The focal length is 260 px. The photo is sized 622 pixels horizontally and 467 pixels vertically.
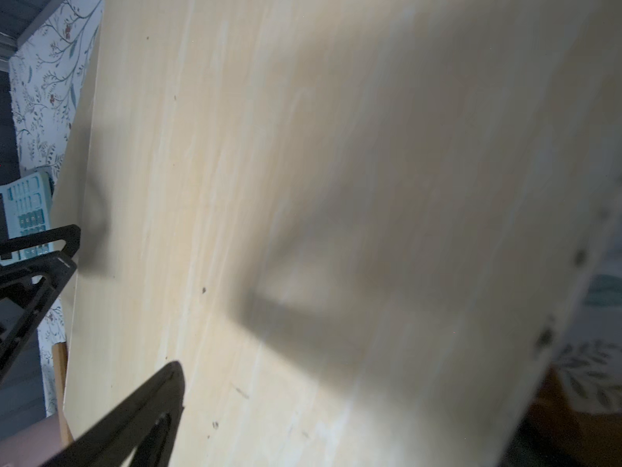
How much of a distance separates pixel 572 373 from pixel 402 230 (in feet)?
0.308

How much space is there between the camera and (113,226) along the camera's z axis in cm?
18.4

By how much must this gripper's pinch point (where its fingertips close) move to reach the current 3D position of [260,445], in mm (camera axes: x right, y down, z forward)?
(-23, 30, 10)

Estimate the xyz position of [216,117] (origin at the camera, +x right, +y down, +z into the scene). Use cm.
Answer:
(-4.1, -4.7, 11.3)

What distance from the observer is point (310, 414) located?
9.1 cm

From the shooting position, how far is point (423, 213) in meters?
0.067

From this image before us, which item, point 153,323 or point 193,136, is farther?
point 153,323

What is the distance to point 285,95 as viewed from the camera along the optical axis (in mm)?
91

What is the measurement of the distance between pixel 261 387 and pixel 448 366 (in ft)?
0.233

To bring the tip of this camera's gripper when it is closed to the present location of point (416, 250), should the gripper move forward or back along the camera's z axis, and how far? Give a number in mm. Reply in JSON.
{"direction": "back", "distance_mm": 28}

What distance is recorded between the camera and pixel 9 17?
0.384 meters

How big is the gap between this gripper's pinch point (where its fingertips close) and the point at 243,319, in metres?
0.036

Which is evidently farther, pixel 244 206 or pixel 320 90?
pixel 244 206

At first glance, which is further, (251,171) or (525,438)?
(251,171)

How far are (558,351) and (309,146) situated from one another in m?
0.119

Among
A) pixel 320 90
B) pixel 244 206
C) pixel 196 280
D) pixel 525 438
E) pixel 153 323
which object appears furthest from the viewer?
pixel 153 323

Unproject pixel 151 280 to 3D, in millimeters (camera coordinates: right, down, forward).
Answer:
(-92, 25, 153)

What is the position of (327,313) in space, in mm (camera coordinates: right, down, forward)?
(5, 24, 85)

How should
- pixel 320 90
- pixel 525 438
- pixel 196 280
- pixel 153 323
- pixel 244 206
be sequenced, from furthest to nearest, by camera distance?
1. pixel 153 323
2. pixel 196 280
3. pixel 244 206
4. pixel 320 90
5. pixel 525 438

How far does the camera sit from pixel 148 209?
0.498 feet

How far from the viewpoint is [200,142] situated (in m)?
0.120

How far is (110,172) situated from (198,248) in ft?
0.376

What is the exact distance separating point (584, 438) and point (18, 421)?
0.795 m

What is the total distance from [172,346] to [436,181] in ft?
0.483

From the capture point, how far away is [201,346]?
4.96 inches

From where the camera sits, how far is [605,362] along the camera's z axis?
9.2cm

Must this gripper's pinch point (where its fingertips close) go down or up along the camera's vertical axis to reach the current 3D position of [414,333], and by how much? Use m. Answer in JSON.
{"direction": "up", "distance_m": 0.024}
